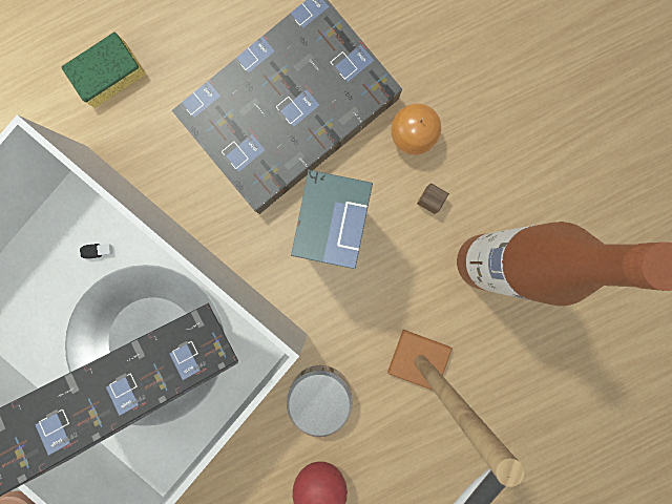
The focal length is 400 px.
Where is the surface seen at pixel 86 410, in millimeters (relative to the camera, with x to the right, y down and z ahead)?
(-203, 129, 324)

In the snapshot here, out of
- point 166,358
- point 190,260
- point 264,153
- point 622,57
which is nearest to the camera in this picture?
point 166,358

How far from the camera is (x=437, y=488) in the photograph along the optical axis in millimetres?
539

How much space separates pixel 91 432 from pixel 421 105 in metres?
0.481

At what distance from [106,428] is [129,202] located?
24.7 centimetres

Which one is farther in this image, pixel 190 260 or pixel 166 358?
pixel 190 260

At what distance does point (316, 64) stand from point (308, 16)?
0.210ft

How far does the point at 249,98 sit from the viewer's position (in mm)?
514

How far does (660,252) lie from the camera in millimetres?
243

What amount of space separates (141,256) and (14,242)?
17.5 centimetres

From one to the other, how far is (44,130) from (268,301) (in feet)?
1.078

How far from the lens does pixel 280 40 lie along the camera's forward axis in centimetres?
51.5

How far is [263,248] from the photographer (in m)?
0.545

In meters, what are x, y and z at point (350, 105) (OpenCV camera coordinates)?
(0.018, -0.189, 0.514)

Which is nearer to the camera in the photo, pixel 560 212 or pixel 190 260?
pixel 190 260

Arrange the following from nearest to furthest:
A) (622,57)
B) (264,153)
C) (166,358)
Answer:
(166,358) < (264,153) < (622,57)

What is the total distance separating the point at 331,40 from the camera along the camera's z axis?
0.515 m

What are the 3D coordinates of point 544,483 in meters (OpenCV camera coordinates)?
(0.282, 0.314, 0.539)

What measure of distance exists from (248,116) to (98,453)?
19.00 inches

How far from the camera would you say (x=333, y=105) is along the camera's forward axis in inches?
20.22

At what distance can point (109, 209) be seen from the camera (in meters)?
0.544

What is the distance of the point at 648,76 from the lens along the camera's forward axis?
1.795 ft
